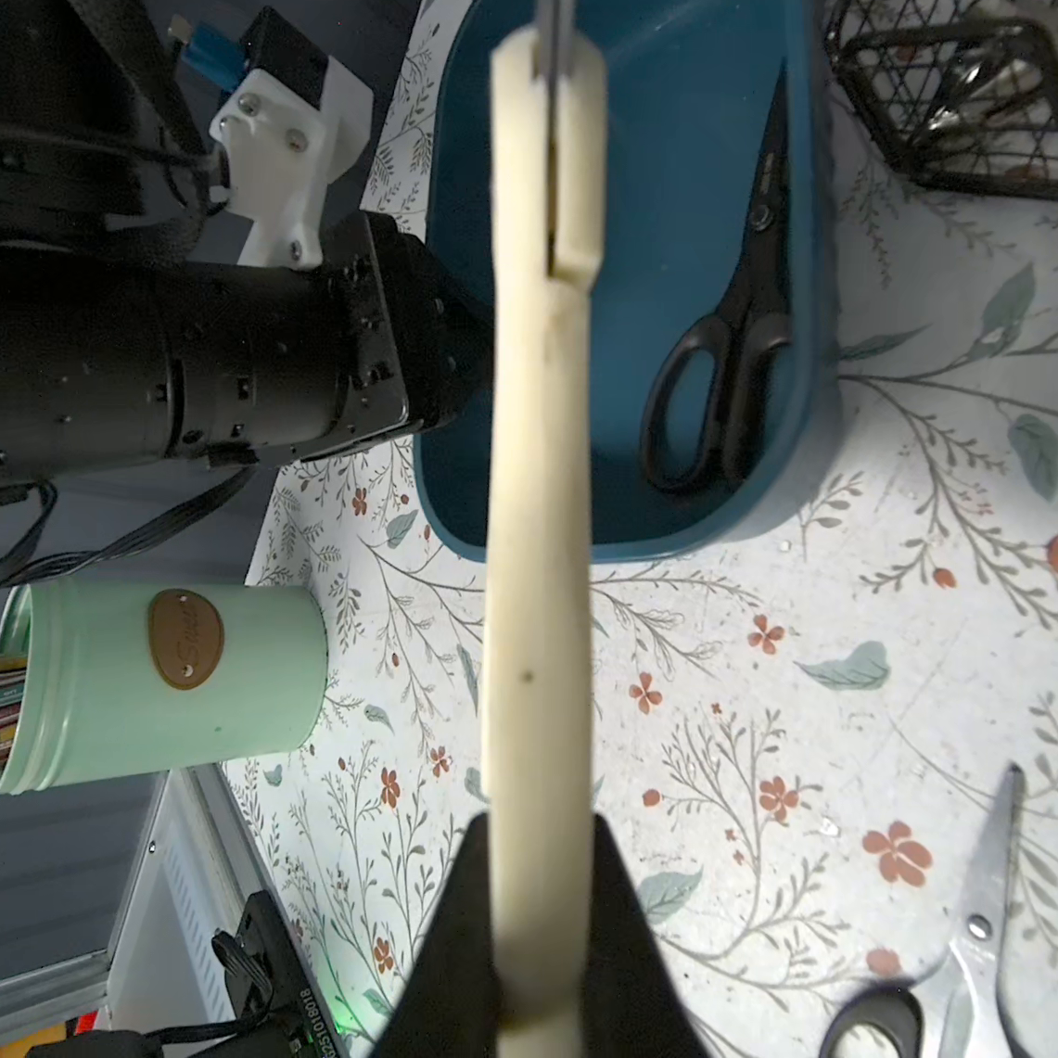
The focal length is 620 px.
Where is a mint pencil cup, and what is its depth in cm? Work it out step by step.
Pixel: (163, 687)
Edges: (135, 583), (164, 769)
Apparent size = √((164 − 135)² + (769 − 583)²) = 188 px
Physical size ≈ 9.9 cm
Depth = focal length × physical size ÷ apparent size = 620 × 9.9 ÷ 188 = 32.6 cm
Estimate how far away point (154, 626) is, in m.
0.341
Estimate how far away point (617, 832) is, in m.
0.246
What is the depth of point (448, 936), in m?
0.068
